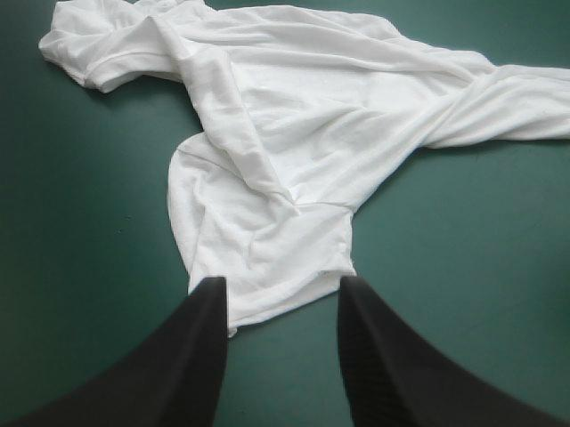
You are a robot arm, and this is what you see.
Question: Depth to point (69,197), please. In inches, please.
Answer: 15.8 in.

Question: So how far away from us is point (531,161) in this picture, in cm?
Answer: 41.9 cm.

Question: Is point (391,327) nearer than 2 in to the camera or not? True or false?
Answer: False.

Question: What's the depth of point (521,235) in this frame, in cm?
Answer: 38.0 cm.

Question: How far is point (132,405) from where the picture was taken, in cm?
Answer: 6.3 cm.

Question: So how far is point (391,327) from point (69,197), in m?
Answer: 0.381 m.

